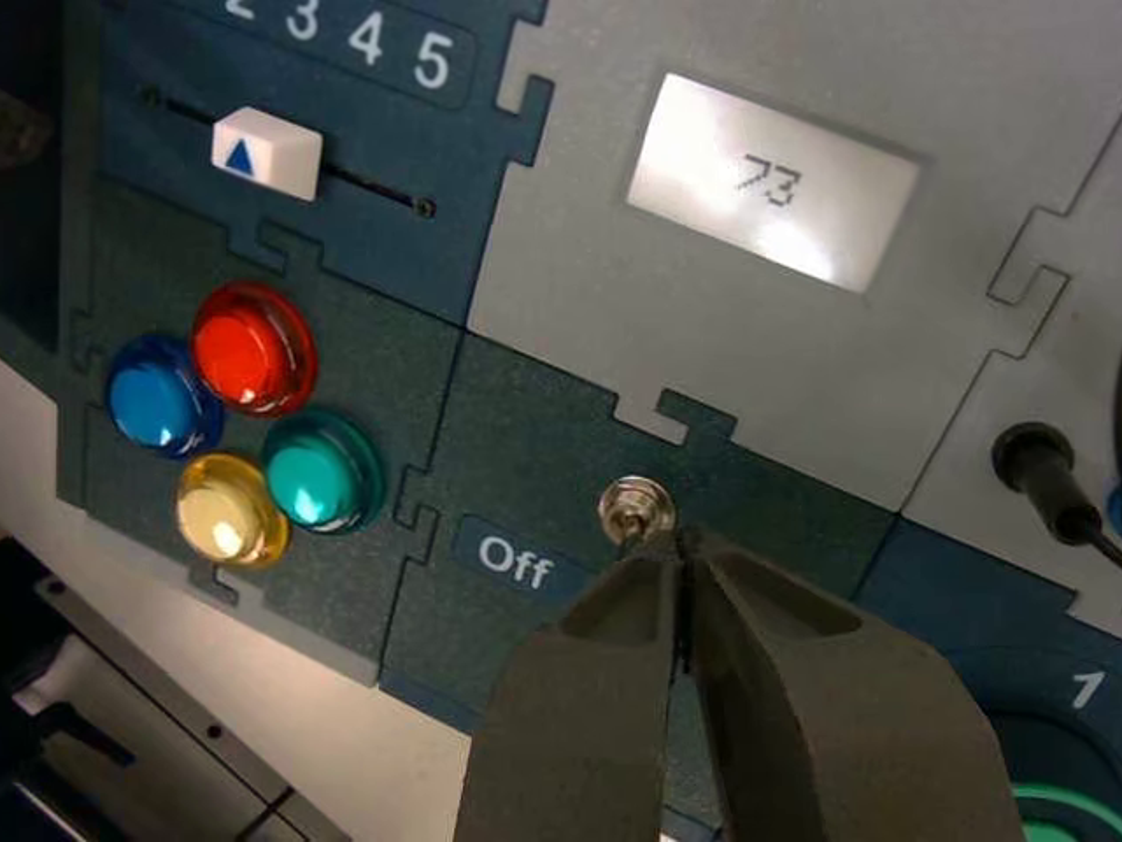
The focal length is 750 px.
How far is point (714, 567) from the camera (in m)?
0.113
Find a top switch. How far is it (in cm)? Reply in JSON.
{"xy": [637, 507], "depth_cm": 16.3}
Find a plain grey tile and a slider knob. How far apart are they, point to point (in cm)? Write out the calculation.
Plain grey tile: at (581, 262), depth ≈ 15.2 cm
Slider knob: at (267, 155), depth ≈ 14.6 cm
Difference in the image plane ≈ 6.5 cm
Depth difference = 15.2 - 14.6 = 0.6 cm
Total distance = sqrt(difference in the image plane^2 + depth difference^2) = sqrt(6.5^2 + 0.6^2) = 6.5 cm
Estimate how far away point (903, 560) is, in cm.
15.3
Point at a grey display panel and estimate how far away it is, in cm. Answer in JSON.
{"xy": [774, 179], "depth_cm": 13.7}
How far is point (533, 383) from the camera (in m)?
0.163
